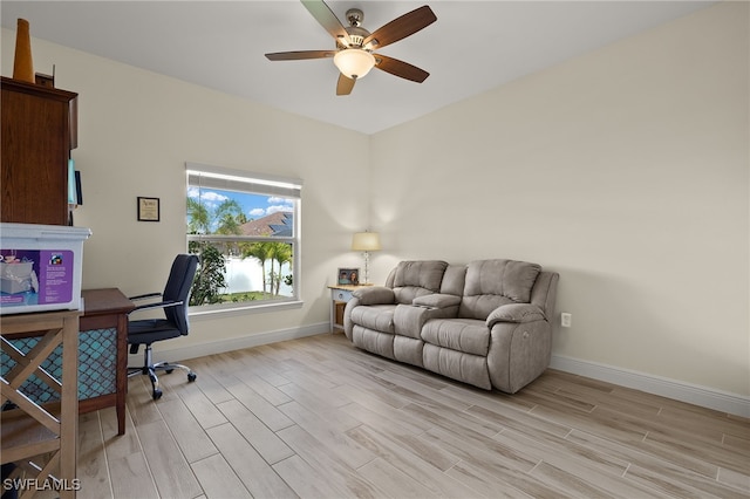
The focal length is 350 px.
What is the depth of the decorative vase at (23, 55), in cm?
146.0
